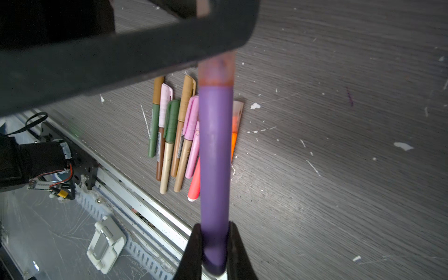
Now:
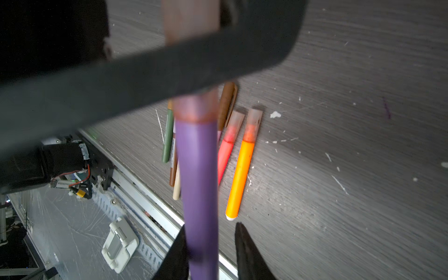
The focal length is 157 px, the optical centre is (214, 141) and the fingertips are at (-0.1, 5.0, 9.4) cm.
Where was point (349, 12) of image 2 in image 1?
[317, 11]
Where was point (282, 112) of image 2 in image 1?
[261, 103]
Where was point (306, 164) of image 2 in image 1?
[284, 151]
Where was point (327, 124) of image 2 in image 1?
[300, 112]
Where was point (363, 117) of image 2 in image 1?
[331, 105]
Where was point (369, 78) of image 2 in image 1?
[334, 71]
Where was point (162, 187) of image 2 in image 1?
[149, 182]
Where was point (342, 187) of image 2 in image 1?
[315, 170]
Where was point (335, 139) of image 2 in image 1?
[308, 126]
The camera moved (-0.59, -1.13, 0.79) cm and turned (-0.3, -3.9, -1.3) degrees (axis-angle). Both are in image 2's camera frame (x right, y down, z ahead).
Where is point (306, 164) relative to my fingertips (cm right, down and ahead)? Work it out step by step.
Same point in image 1: (284, 151)
Lens distortion: small
With the camera's turn undone = (284, 151) rotated by (0.3, 3.9, 1.3) degrees = (297, 152)
Shift in y = 152 - 164 = -12 px
Pixels from centre = 152 - 141 = 11 px
Depth = (focal length · move down - pixels from centre · move ahead) / shift = (157 · (-1.13) - 11 · 0.79) / (-12) = (-177.41 - 8.69) / (-12) = -186.1 / (-12) = 15.5 cm
Right of the camera = (x - centre x) · depth / focal length = (306 - 214) · 15.5 / 157 = 9.1 cm
Down from the camera = (y - centre y) · depth / focal length = (164 - 141) · 15.5 / 157 = 2.3 cm
From the fingertips = (right, down, depth) - fingertips = (9.1, 2.3, 15.5) - (-0.1, 5.0, 9.4) = (9.2, -2.7, 6.1) cm
Between the fingers? no
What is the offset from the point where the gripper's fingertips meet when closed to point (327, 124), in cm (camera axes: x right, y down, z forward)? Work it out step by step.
Same point in image 1: (300, 112)
Lens distortion: small
With the camera's turn undone = (300, 112) rotated by (0.3, 3.9, 1.3) degrees = (315, 112)
Shift in x = 315 - 327 = -12 px
Pixels from centre = 315 - 214 = 101 px
Depth = (focal length · move right - pixels from centre · move ahead) / shift = (157 · (-0.59) - 101 · 0.79) / (-12) = (-92.63 - 79.79) / (-12) = -172.42 / (-12) = 14.4 cm
Right of the camera = (x - centre x) · depth / focal length = (327 - 214) · 14.4 / 157 = 10.4 cm
Down from the camera = (y - centre y) · depth / focal length = (124 - 141) · 14.4 / 157 = -1.6 cm
From the fingertips = (right, down, depth) - fingertips = (10.4, -1.6, 14.4) - (-0.1, 5.0, 9.4) = (10.5, -6.6, 5.0) cm
Between the fingers? no
